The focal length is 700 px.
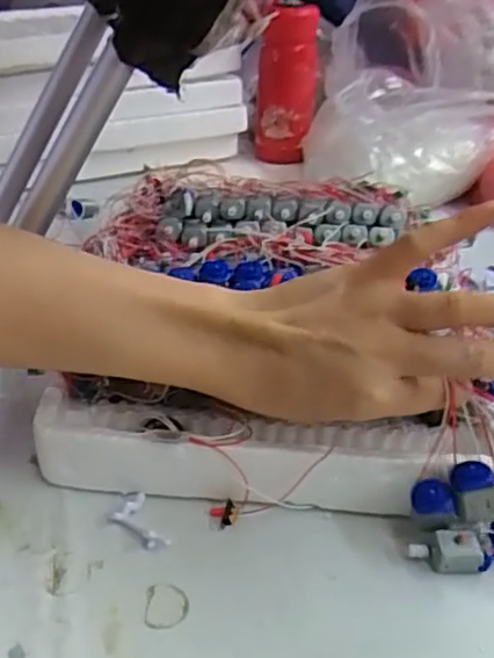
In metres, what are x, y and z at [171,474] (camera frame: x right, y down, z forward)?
(-0.039, 0.075, 0.353)

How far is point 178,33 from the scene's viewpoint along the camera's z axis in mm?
340

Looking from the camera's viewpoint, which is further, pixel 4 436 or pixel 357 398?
pixel 4 436

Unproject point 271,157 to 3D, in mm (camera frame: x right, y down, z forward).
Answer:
(30, -211, 885)

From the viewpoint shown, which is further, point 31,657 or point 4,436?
point 4,436

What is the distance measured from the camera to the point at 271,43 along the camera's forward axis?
33.79 inches

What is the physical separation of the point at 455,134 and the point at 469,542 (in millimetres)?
531

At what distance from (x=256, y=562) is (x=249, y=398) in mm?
79

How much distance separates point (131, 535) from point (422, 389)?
0.157 metres

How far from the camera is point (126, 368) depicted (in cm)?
33.4

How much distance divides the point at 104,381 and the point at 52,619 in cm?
13.2

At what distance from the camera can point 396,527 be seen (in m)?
0.360

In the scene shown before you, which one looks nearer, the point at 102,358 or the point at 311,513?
the point at 102,358

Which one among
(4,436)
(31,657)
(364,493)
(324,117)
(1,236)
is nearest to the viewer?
(31,657)

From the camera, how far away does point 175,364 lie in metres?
0.333

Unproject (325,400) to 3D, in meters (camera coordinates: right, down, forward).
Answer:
(0.036, 0.034, 0.323)

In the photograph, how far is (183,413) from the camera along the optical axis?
0.387m

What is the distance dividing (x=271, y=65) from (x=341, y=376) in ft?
2.202

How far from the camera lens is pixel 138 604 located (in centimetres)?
30.7

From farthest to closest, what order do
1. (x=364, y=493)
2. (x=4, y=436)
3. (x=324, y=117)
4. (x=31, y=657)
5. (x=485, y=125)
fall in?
(x=324, y=117)
(x=485, y=125)
(x=4, y=436)
(x=364, y=493)
(x=31, y=657)

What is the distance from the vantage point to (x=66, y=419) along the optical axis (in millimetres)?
369

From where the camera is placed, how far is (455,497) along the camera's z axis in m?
0.325

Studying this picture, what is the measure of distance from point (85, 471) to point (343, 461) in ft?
0.436
